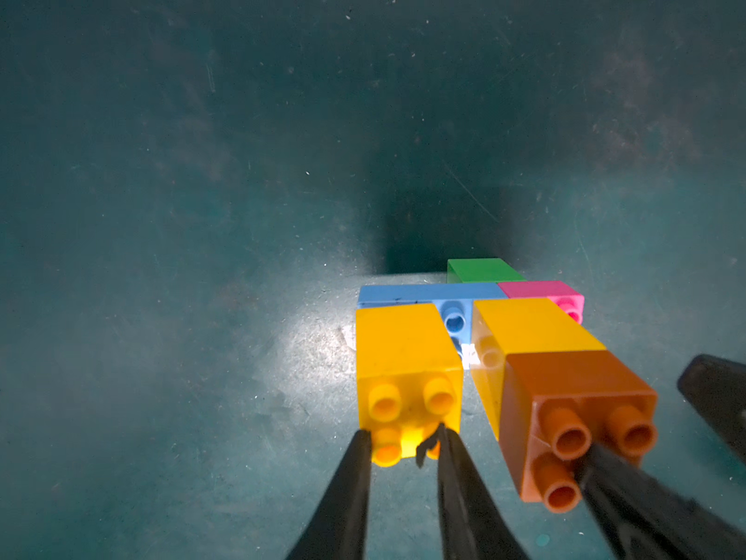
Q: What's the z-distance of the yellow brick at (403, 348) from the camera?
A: Around 10.0 cm.
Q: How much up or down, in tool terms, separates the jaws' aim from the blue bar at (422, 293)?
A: Around 2.2 cm up, I think.
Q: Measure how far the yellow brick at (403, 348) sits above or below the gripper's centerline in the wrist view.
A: Moving 2.3 cm up aligns it.
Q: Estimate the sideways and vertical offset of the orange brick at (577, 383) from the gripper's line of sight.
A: 4.6 cm right and 2.6 cm up in the end effector's frame.
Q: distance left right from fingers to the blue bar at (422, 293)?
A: My estimate is 0.7 cm right.
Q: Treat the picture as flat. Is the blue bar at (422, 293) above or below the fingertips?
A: In the picture, the blue bar at (422, 293) is above the fingertips.
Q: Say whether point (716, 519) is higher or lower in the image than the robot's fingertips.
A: Point (716, 519) is lower in the image.
